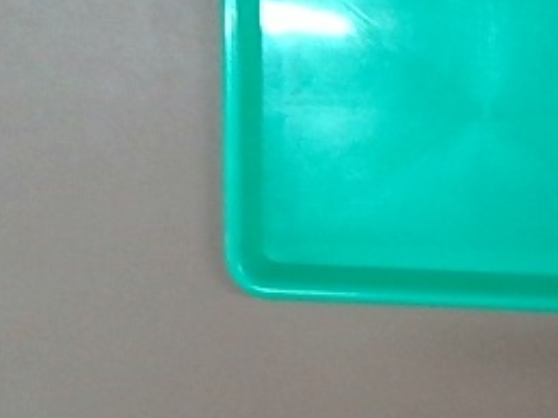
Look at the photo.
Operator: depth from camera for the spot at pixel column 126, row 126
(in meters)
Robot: 0.590 m
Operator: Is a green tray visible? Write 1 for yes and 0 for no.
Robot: 1
